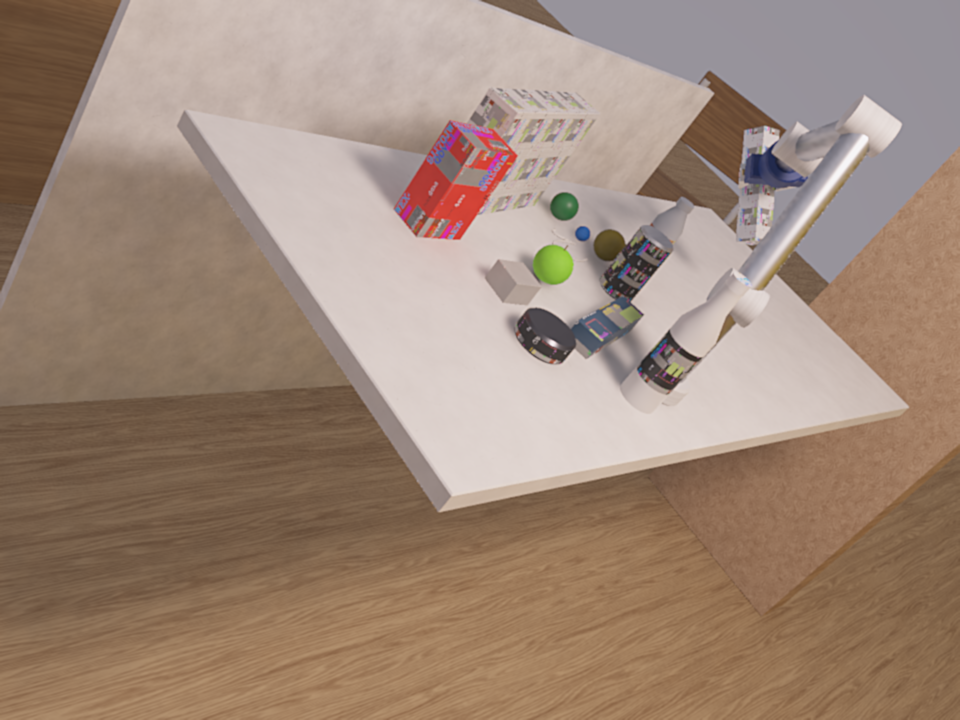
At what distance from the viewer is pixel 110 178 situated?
1582 millimetres

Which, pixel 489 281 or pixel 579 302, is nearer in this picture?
pixel 489 281

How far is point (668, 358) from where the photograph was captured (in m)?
1.364

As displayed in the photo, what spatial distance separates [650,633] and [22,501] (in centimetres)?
144.7

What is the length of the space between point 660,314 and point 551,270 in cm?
29.9

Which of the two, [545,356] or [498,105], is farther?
[498,105]

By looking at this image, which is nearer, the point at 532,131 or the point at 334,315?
the point at 334,315

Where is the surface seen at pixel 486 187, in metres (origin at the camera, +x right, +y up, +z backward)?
(0.009, 0.246, -1.428)

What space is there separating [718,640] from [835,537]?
0.410 metres

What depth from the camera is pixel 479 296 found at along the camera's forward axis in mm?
1392

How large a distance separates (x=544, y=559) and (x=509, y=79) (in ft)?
3.672

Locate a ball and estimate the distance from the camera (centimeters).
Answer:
[608,244], 172.5 centimeters

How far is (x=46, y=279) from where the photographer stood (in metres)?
1.661

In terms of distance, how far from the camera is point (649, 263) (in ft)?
5.309

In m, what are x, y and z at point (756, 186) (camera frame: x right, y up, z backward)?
(0.502, 0.315, -1.815)

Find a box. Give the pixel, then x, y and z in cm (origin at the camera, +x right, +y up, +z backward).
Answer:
(755, 195), at (50.0, 29.8, -181.5)

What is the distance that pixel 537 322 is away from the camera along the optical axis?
4.429 feet

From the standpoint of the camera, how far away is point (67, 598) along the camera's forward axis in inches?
63.51

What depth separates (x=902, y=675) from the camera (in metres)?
2.946
